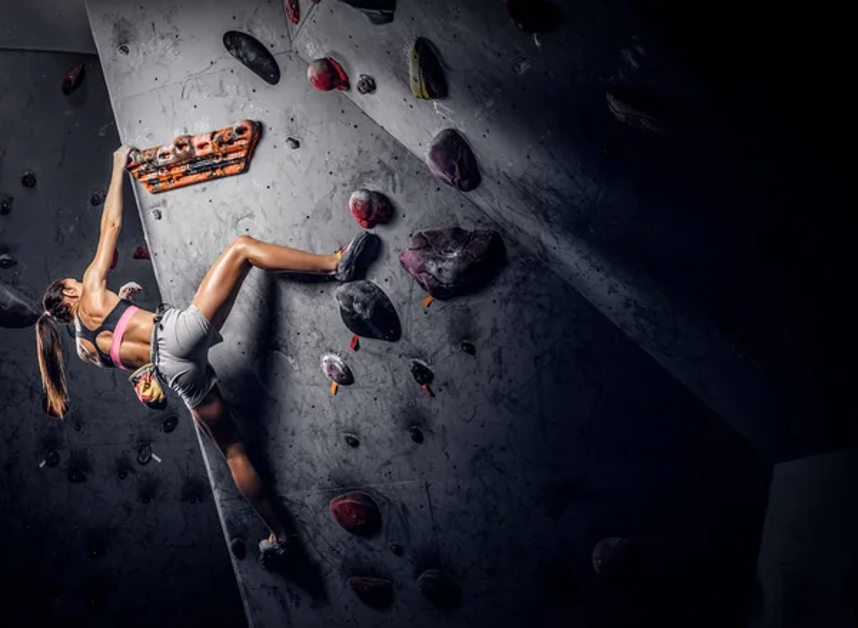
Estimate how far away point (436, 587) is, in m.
2.908
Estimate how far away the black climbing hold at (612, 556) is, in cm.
256.1
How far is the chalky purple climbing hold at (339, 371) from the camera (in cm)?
284.6
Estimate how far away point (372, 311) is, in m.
2.691
